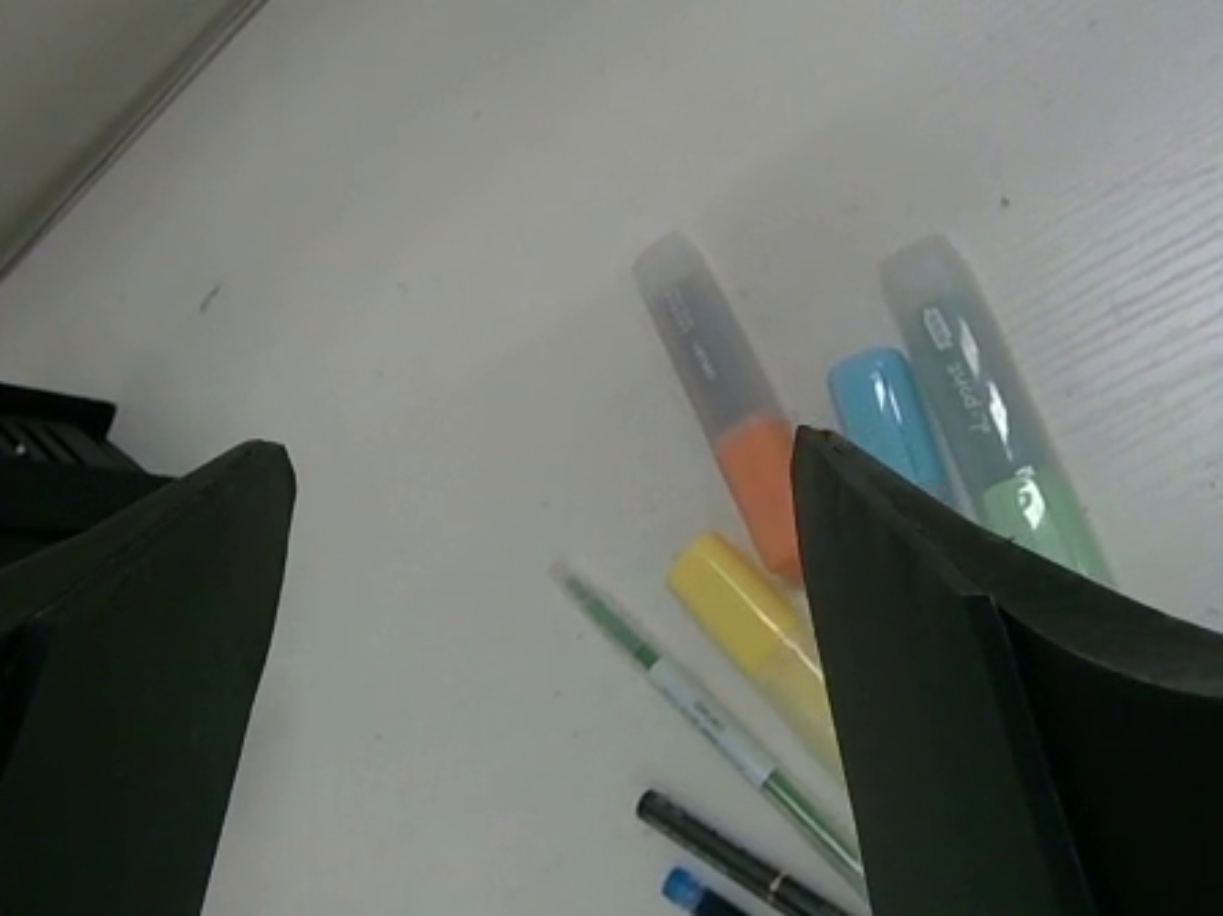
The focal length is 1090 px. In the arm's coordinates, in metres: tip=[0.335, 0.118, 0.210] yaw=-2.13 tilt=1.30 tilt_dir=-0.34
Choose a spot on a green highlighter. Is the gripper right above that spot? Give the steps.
Green highlighter: at (977, 399)
Going straight down, the gripper lands at: (994, 575)
Error right in the picture ≈ 0.007 m
Error up in the picture ≈ 0.044 m
Picture right, in the arm's axes = (cos(yaw), sin(yaw)) = (cos(-2.13), sin(-2.13)) = (-0.531, -0.848)
Picture up, in the arm's axes = (-sin(yaw), cos(yaw)) = (0.848, -0.531)
Move = error right * picture right + error up * picture up = 0.007 * (-0.531, -0.848) + 0.044 * (0.848, -0.531) = (0.034, -0.029) m
Goal = tip + move = (0.335, 0.118) + (0.034, -0.029) = (0.369, 0.089) m
Length of the move = sqrt(0.034^2 + (-0.029)^2) = 0.045 m
Lined up (within 0.02 m)? 0.045 >= 0.02, so no
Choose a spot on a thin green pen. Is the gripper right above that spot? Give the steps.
Thin green pen: at (673, 681)
Going straight down, the gripper lands at: (994, 575)
Error right in the picture ≈ -0.102 m
Error up in the picture ≈ -0.024 m
Picture right, in the arm's axes = (cos(yaw), sin(yaw)) = (cos(-2.13), sin(-2.13)) = (-0.531, -0.848)
Picture up, in the arm's axes = (-sin(yaw), cos(yaw)) = (0.848, -0.531)
Move = error right * picture right + error up * picture up = -0.102 * (-0.531, -0.848) + (-0.024) * (0.848, -0.531) = (0.034, 0.099) m
Goal = tip + move = (0.335, 0.118) + (0.034, 0.099) = (0.369, 0.217) m
Length of the move = sqrt(0.034^2 + 0.099^2) = 0.105 m
Lined up (within 0.02 m)? 0.105 >= 0.02, so no
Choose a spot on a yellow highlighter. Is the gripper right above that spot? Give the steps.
Yellow highlighter: at (728, 596)
Going straight down, the gripper lands at: (994, 575)
Error right in the picture ≈ -0.071 m
Error up in the picture ≈ -0.001 m
Picture right, in the arm's axes = (cos(yaw), sin(yaw)) = (cos(-2.13), sin(-2.13)) = (-0.531, -0.848)
Picture up, in the arm's axes = (-sin(yaw), cos(yaw)) = (0.848, -0.531)
Move = error right * picture right + error up * picture up = -0.071 * (-0.531, -0.848) + (-0.001) * (0.848, -0.531) = (0.037, 0.061) m
Goal = tip + move = (0.335, 0.118) + (0.037, 0.061) = (0.372, 0.179) m
Length of the move = sqrt(0.037^2 + 0.061^2) = 0.071 m
Lined up (within 0.02 m)? 0.071 >= 0.02, so no
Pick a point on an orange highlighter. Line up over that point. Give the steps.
Orange highlighter: at (722, 377)
Going straight down, the gripper lands at: (994, 575)
Error right in the picture ≈ -0.075 m
Error up in the picture ≈ 0.069 m
Picture right, in the arm's axes = (cos(yaw), sin(yaw)) = (cos(-2.13), sin(-2.13)) = (-0.531, -0.848)
Picture up, in the arm's axes = (-sin(yaw), cos(yaw)) = (0.848, -0.531)
Move = error right * picture right + error up * picture up = -0.075 * (-0.531, -0.848) + 0.069 * (0.848, -0.531) = (0.098, 0.027) m
Goal = tip + move = (0.335, 0.118) + (0.098, 0.027) = (0.433, 0.145) m
Length of the move = sqrt(0.098^2 + 0.027^2) = 0.102 m
Lined up before the move (within 0.02 m)? 0.102 >= 0.02, so no
